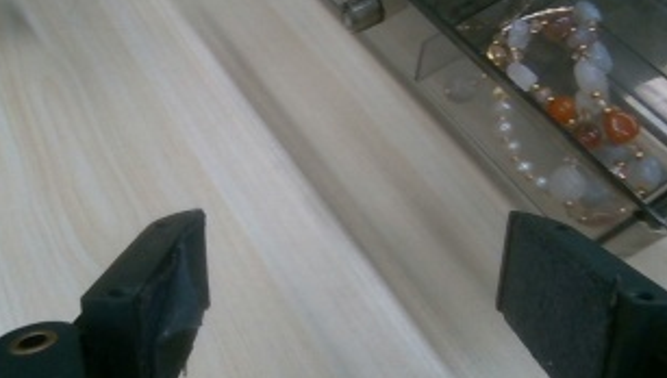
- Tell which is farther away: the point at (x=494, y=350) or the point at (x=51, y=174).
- The point at (x=51, y=174)
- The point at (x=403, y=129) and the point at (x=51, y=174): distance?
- 164mm
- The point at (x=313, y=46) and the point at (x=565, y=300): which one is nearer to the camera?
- The point at (x=565, y=300)
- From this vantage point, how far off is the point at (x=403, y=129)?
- 227mm
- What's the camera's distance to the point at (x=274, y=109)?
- 231mm
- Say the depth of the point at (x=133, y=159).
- 214mm
